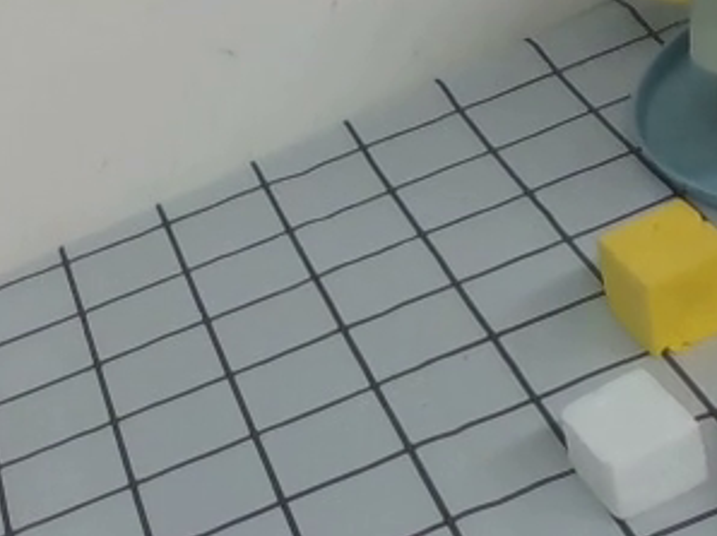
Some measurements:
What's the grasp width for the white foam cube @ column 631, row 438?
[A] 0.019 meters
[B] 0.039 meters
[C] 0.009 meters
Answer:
[B] 0.039 meters
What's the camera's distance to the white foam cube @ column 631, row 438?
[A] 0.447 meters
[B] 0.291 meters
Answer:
[A] 0.447 meters
